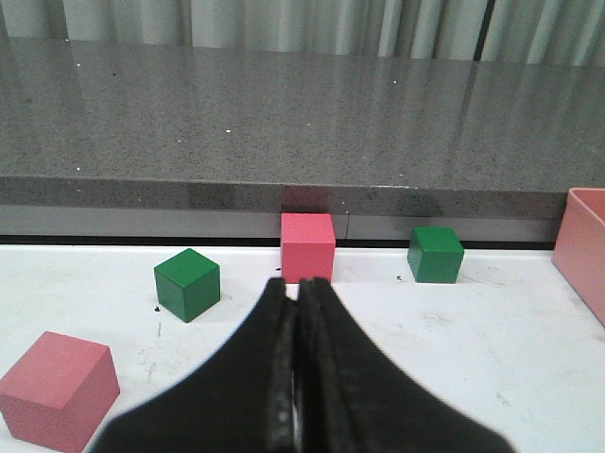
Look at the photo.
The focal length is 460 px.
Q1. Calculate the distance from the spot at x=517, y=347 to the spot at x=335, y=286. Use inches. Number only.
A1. 7.8

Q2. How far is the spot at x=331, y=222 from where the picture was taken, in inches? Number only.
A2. 21.4

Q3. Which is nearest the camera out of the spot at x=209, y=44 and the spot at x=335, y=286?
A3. spot at x=335, y=286

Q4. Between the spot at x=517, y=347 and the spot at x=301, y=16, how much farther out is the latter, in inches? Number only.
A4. 23.3

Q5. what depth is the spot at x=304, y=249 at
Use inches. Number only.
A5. 20.1

